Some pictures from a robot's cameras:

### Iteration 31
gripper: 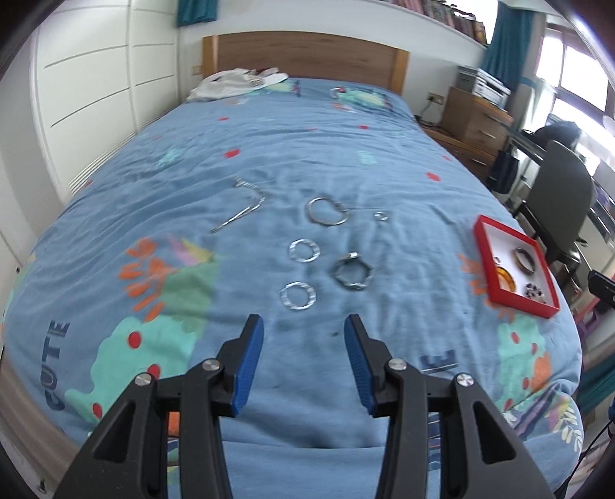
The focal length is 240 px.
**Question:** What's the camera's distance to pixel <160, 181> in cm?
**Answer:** About 43 centimetres from the camera.

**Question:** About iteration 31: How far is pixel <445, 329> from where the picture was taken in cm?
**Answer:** About 26 centimetres from the camera.


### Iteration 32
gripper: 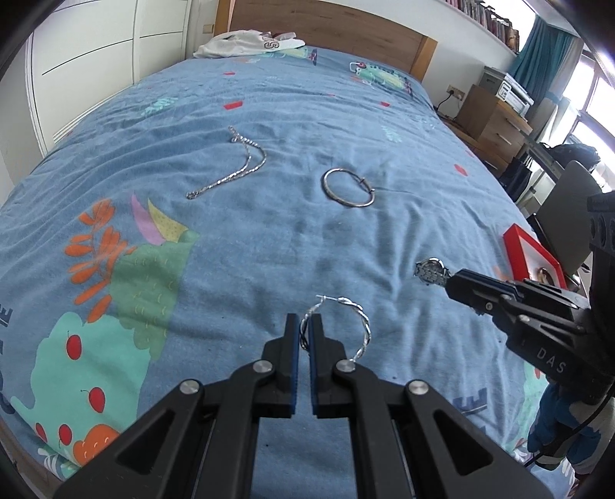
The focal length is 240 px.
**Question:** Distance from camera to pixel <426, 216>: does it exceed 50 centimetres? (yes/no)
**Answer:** no

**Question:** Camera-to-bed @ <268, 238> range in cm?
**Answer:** About 22 centimetres.


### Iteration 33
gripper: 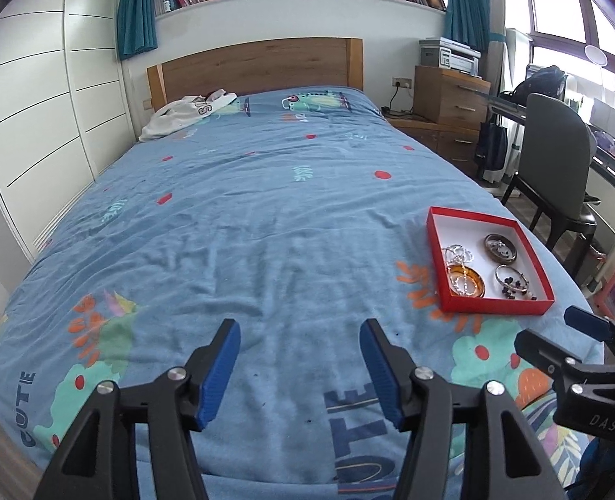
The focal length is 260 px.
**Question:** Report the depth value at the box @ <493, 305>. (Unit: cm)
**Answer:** Its depth is about 28 centimetres.

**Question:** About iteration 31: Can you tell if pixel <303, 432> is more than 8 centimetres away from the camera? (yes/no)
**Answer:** yes

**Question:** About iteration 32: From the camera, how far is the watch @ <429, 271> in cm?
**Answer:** About 17 centimetres from the camera.

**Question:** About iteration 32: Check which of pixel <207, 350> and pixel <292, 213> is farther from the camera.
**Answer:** Pixel <292, 213>.

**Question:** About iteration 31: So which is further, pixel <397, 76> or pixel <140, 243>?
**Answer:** Pixel <397, 76> is further.

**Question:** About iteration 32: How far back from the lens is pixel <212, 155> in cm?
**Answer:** The depth is 27 centimetres.

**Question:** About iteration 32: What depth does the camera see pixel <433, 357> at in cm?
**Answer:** Pixel <433, 357> sits about 18 centimetres away.

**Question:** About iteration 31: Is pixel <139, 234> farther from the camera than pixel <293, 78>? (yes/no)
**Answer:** no

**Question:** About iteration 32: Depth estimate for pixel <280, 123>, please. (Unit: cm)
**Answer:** About 35 centimetres.

